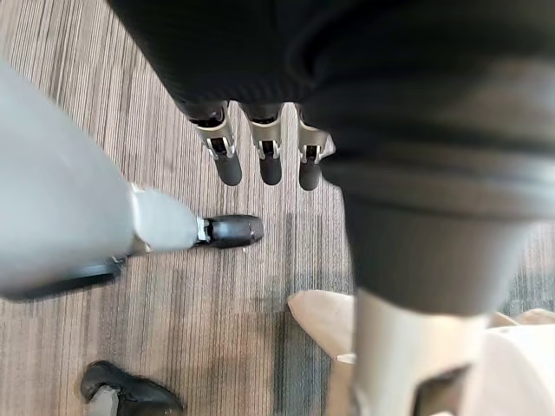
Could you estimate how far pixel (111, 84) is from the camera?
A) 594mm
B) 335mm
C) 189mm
A
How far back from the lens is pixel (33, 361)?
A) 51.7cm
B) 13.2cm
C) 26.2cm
A
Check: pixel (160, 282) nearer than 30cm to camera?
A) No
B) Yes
A
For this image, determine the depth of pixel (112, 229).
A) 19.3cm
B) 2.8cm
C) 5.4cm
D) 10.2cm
A
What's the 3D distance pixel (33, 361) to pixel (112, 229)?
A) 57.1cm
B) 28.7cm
A
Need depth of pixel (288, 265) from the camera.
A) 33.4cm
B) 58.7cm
B
